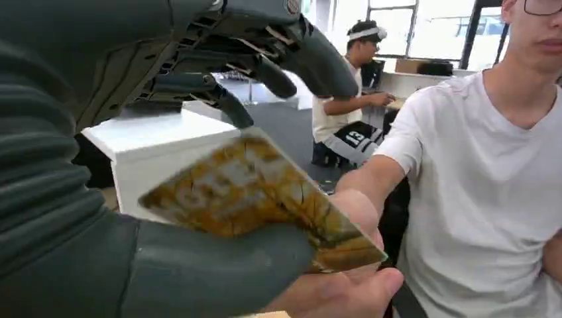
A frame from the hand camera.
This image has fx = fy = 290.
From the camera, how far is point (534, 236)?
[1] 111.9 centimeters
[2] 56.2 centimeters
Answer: 2
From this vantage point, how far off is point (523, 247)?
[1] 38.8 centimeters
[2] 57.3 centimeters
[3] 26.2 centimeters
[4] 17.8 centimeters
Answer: 2
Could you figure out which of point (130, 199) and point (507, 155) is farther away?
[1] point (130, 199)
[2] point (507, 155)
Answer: 2
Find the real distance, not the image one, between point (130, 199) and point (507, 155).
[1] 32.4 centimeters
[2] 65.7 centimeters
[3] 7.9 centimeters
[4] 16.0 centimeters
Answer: 2
